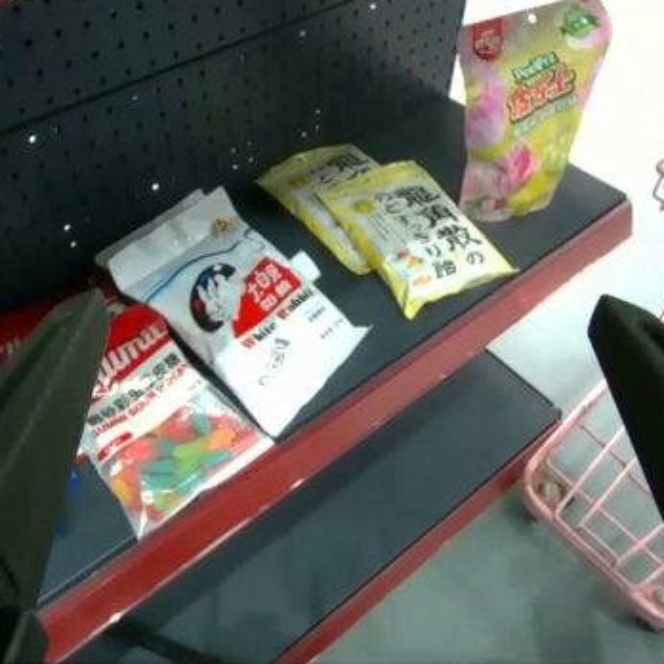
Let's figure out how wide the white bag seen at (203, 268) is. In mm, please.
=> Around 121 mm, I'd say.
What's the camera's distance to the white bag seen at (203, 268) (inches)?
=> The depth is 21.9 in.
